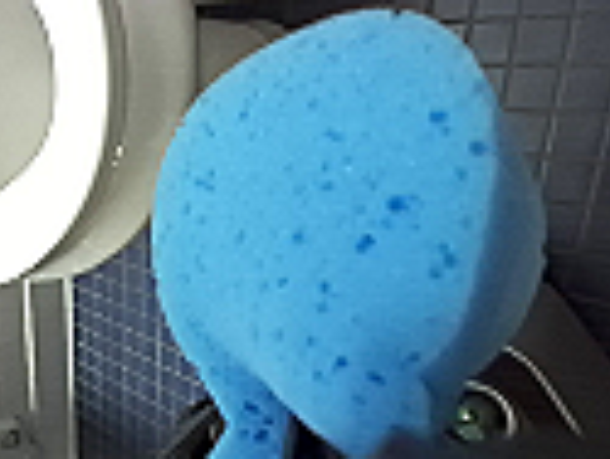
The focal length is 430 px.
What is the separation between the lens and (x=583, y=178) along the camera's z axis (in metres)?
0.515

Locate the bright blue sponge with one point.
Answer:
(358,231)

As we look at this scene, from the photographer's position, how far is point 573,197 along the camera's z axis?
522mm

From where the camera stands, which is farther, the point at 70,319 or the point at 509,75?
the point at 70,319

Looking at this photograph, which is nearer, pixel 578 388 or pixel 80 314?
pixel 578 388

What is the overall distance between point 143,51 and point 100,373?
3.352 ft

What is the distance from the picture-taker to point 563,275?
1.770 ft

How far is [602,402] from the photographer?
337 millimetres

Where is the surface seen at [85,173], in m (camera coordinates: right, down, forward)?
(-0.145, -0.037, 0.270)

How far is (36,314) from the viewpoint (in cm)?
100.3

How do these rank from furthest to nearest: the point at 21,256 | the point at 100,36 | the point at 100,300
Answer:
the point at 100,300 → the point at 21,256 → the point at 100,36

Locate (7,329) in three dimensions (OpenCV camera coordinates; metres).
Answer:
(-0.706, 0.238, 0.946)

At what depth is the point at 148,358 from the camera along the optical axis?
94.4 centimetres

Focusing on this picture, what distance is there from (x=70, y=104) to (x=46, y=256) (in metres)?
0.127

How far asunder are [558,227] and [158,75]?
0.485 m

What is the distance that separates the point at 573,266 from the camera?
1.748 ft

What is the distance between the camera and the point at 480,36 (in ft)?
1.772

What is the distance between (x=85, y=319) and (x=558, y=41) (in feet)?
3.604
